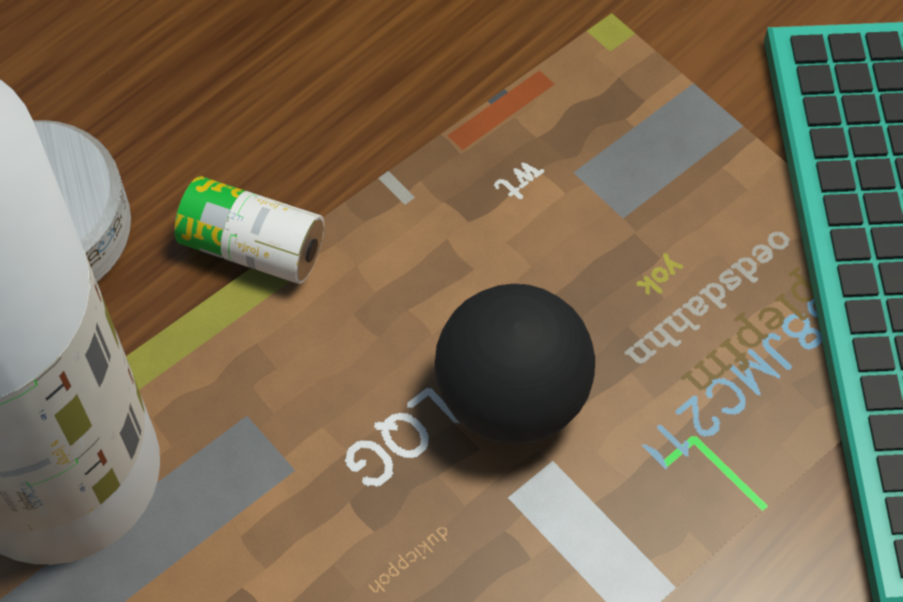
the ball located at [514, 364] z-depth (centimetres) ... 62
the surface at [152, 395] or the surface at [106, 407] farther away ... surface at [152, 395]
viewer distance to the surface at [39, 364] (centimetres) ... 52
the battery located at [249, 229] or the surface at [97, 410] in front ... surface at [97, 410]
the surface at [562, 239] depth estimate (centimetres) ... 73
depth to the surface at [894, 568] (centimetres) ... 64
